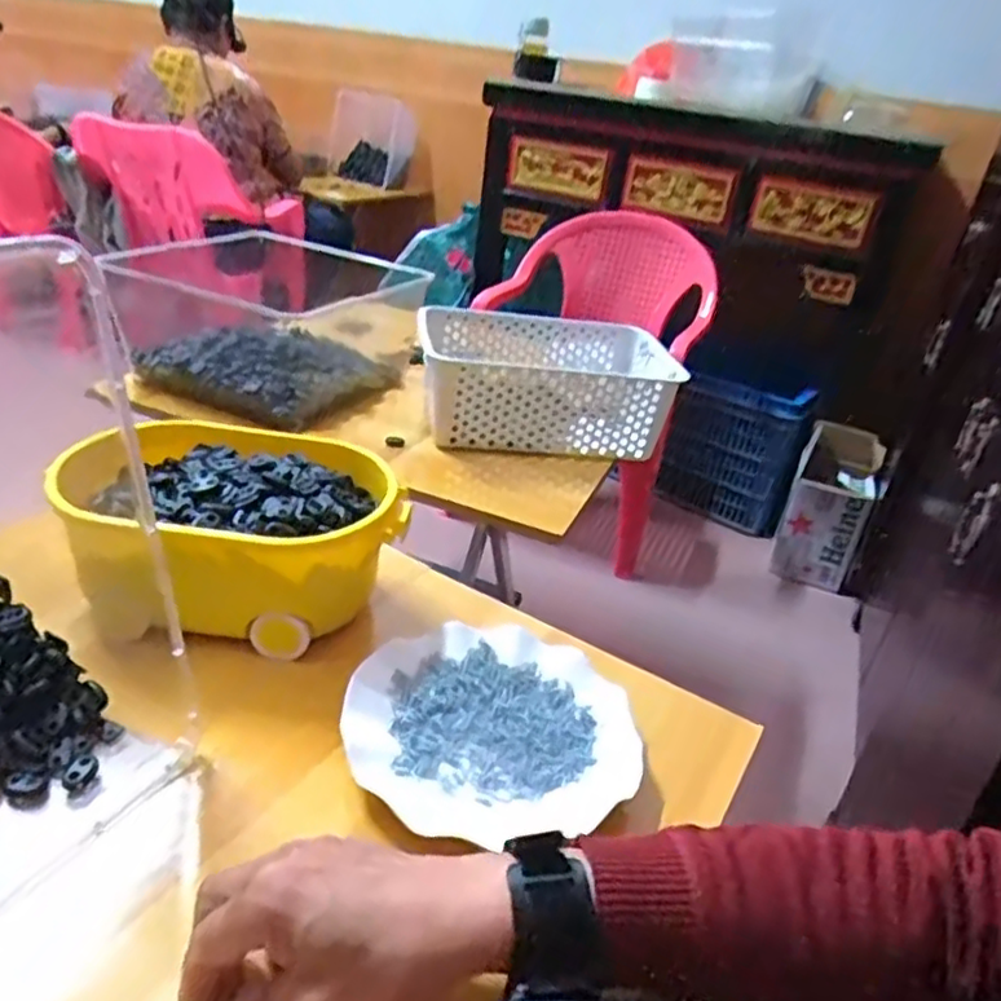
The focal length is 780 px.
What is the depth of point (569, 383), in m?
0.907
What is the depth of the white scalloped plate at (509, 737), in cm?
50.5
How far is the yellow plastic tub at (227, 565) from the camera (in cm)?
58.8
